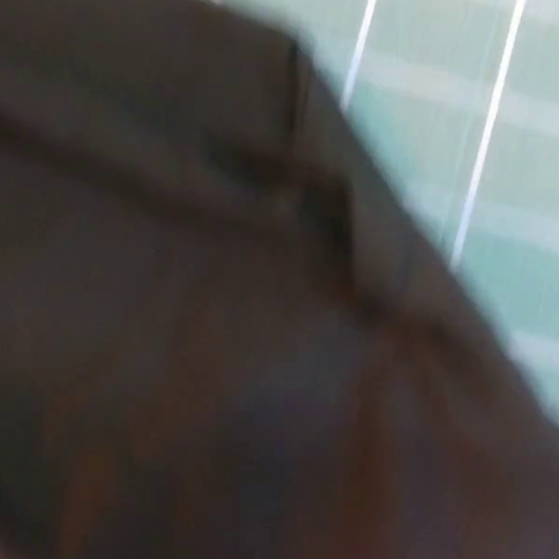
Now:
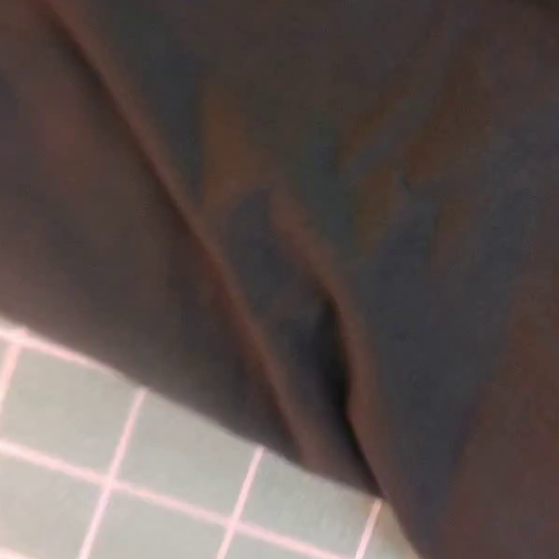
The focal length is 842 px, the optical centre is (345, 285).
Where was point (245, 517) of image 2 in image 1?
out of view
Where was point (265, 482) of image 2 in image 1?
out of view
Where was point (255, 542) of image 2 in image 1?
out of view
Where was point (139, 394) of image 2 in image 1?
out of view
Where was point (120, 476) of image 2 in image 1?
out of view
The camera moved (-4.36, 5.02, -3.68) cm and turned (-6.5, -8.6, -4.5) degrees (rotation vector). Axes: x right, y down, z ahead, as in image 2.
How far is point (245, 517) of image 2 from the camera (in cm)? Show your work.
Match in image 1: out of view, so can't triangulate
Depth by eye ≈ 30.7 cm
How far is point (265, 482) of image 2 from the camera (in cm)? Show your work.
Match in image 1: out of view, so can't triangulate
Depth by eye ≈ 30.6 cm
